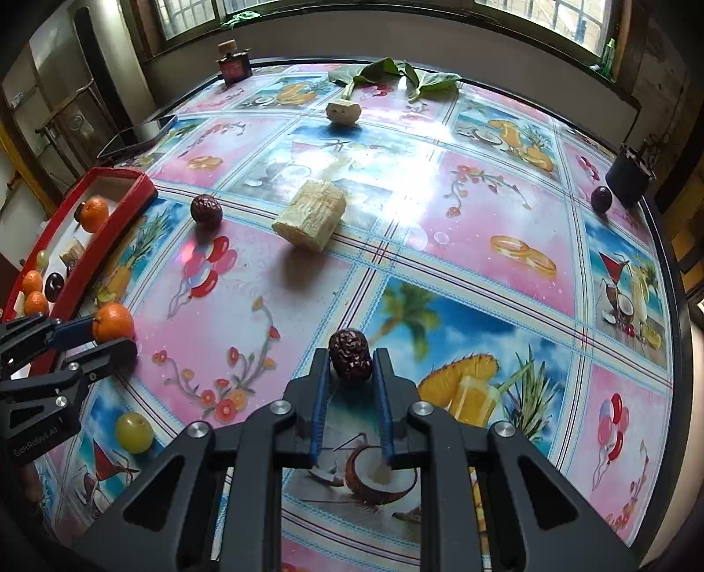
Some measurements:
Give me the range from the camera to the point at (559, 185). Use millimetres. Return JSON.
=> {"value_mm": 186}
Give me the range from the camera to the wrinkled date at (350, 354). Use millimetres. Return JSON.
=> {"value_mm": 114}
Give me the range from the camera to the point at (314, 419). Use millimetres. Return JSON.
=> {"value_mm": 76}
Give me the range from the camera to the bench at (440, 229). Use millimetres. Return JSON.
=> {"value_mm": 162}
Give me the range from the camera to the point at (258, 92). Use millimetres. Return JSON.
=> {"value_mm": 306}
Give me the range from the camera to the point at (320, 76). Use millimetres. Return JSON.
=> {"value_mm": 318}
